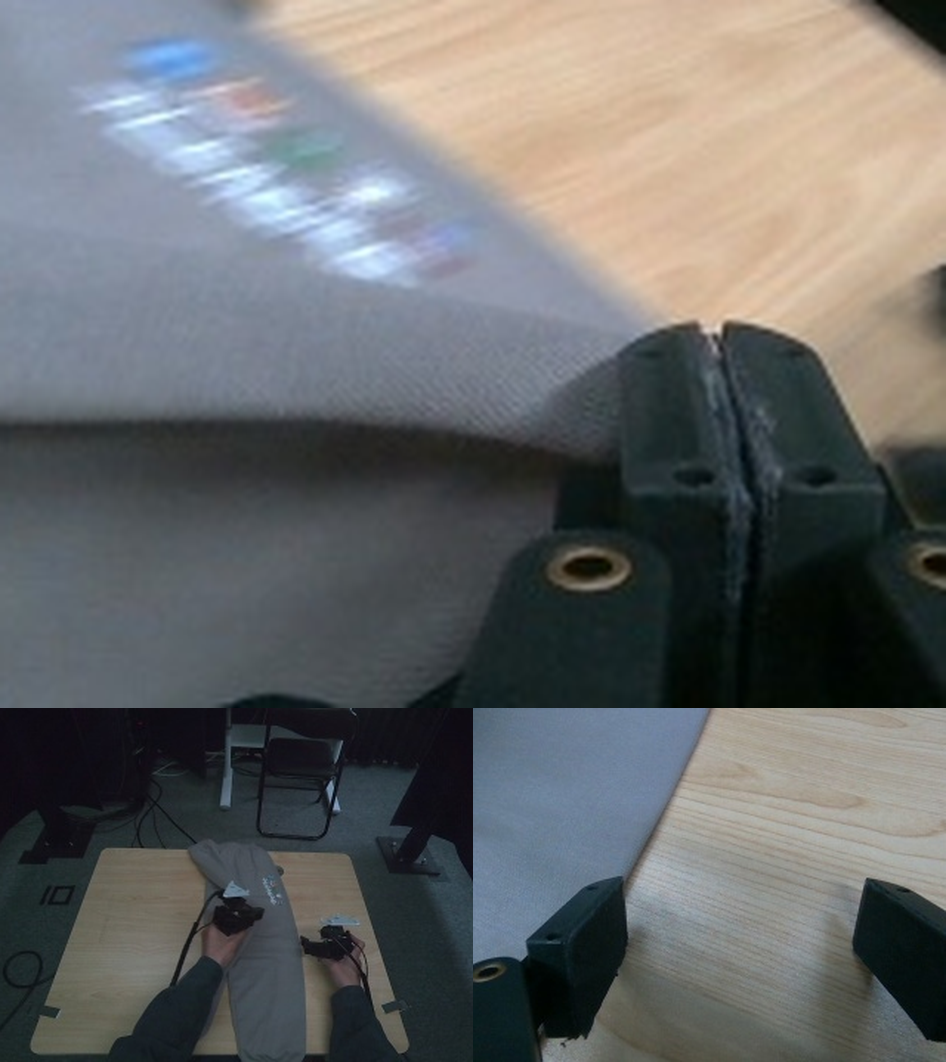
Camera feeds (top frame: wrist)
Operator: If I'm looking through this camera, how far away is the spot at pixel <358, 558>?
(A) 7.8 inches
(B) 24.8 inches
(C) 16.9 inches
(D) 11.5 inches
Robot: (A) 7.8 inches
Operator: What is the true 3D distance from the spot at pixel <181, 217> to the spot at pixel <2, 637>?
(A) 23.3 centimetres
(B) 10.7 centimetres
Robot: (B) 10.7 centimetres
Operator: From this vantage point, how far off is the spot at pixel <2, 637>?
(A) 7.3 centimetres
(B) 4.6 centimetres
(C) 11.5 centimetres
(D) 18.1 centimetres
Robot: (D) 18.1 centimetres
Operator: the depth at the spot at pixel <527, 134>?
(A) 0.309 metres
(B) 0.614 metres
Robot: (A) 0.309 metres
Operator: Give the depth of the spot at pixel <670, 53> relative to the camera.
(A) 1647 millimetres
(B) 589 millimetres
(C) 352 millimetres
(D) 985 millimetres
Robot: (C) 352 millimetres
